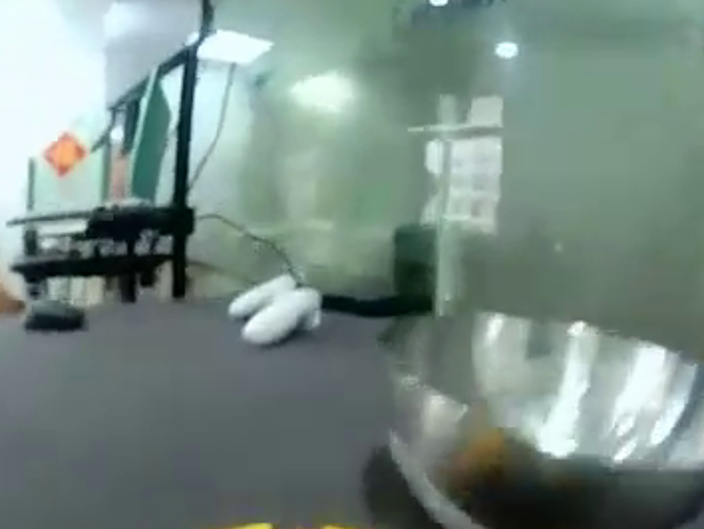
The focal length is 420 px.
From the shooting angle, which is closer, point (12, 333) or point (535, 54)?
point (12, 333)

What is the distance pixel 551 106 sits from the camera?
523 millimetres

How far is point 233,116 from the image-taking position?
1238 millimetres

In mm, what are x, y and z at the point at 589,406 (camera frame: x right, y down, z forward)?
(151, 80, 219)

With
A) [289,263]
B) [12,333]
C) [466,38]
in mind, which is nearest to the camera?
[12,333]

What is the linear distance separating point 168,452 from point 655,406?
30.6 cm

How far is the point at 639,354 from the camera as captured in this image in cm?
22.4

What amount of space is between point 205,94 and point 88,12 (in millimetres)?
2043

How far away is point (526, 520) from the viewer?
109mm

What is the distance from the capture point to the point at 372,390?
1.208 ft

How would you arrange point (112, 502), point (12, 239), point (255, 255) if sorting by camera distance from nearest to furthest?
point (112, 502)
point (255, 255)
point (12, 239)

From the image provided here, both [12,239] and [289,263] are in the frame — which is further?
[12,239]

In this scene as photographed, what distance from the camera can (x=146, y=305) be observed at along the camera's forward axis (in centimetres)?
64.0

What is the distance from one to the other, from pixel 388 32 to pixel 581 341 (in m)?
0.705

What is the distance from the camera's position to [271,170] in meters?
1.096

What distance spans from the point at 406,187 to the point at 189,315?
17.04 inches

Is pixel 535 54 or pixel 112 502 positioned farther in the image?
pixel 535 54

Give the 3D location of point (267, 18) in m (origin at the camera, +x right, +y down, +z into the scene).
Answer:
(-0.216, -0.731, 1.058)

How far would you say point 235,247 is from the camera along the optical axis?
48.57 inches

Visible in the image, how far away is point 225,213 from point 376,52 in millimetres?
769

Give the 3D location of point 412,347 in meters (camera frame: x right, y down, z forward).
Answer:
(0.034, 0.044, 0.224)

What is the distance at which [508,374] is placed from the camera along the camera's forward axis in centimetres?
24.2

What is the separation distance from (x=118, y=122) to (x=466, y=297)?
984 millimetres
